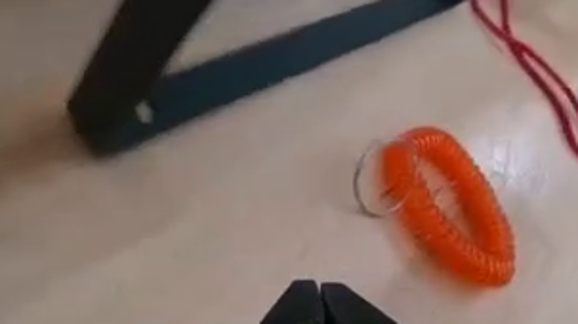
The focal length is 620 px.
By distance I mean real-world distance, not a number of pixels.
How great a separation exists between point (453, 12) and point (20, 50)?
8.04 inches

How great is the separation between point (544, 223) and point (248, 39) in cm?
14.1

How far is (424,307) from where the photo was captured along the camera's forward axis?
18.4 centimetres

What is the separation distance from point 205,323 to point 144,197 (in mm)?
33

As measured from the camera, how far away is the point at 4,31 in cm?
14.5

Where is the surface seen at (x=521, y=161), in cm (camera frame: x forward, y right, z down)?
(26.2, 9.7, 0.0)

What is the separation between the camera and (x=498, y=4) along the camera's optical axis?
324 millimetres

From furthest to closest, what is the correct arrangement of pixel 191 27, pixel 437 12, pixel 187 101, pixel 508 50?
pixel 508 50 > pixel 437 12 > pixel 187 101 > pixel 191 27

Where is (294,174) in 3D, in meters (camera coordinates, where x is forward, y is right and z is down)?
(0.179, 0.001, 0.004)

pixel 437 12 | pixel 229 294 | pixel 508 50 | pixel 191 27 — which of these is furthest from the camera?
pixel 508 50

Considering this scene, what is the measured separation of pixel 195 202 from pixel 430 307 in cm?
8.1

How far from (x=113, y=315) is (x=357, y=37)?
5.69 inches

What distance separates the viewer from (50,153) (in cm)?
13.7

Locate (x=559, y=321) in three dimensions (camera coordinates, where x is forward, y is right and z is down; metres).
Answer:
(0.223, 0.098, 0.058)

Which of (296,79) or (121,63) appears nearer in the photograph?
(121,63)

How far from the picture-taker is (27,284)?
12.0 centimetres

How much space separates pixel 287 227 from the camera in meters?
0.168

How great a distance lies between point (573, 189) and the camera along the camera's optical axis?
277 millimetres

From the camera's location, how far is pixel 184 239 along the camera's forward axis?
0.481 ft

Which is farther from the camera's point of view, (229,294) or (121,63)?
(229,294)

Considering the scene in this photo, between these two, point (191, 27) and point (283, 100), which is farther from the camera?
point (283, 100)

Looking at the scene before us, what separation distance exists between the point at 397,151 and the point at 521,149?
0.089 metres

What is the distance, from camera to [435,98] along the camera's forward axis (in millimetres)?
245
